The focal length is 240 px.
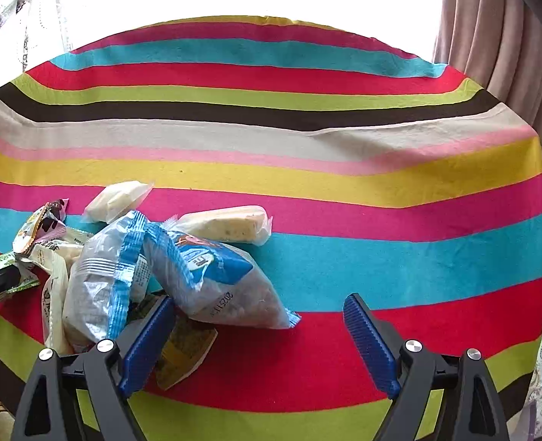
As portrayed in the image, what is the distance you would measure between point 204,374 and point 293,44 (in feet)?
1.597

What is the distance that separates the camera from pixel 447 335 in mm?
139

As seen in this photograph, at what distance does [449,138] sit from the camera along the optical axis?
0.691 ft

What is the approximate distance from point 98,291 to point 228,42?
0.449 meters

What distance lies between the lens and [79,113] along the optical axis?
268 mm

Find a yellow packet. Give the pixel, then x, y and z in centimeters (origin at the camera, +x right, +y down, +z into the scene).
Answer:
(186,352), at (-4.7, 7.3, 11.0)

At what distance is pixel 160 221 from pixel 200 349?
0.115m

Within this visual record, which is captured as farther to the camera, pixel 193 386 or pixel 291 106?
pixel 291 106

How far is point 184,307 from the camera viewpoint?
0.332 ft

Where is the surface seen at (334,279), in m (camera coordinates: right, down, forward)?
(0.048, 0.044, 0.168)

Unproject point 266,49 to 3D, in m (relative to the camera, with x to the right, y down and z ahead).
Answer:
(-0.004, -0.316, 0.349)

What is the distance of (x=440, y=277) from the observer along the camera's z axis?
0.175 metres

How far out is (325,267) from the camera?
0.574ft

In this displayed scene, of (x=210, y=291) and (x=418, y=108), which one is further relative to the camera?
(x=418, y=108)

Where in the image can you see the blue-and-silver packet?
[221, 283]

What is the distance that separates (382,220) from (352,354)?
0.133 metres

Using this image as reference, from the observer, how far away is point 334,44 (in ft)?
1.121

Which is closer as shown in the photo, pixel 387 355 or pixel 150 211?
pixel 387 355

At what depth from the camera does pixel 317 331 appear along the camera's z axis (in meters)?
0.141

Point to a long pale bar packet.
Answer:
(228,226)
